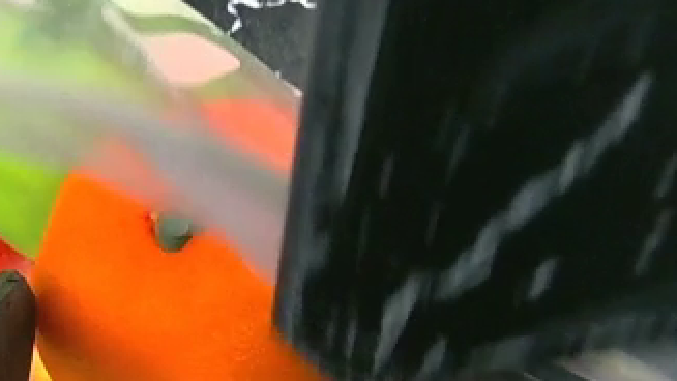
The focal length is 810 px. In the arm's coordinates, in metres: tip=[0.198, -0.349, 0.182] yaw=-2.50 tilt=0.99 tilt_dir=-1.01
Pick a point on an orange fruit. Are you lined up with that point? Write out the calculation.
Orange fruit: pixel (158, 342)
Spot straight below the gripper: (218, 298)
Gap right in the picture: about -0.010 m
Gap up in the picture: about -0.007 m
Picture right, in the arm's axes = (cos(yaw), sin(yaw)) = (cos(-2.50), sin(-2.50)) = (-0.801, -0.598)
Picture up, in the arm's axes = (-sin(yaw), cos(yaw)) = (0.598, -0.801)
Move = gap right * picture right + gap up * picture up = -0.010 * (-0.801, -0.598) + (-0.007) * (0.598, -0.801) = (0.004, 0.012) m
Goal = tip + move = (0.198, -0.349) + (0.004, 0.012) = (0.202, -0.337) m
Length of the move = sqrt(0.004^2 + 0.012^2) = 0.013 m
Lined up (within 0.02 m)? 0.013 < 0.02, so yes
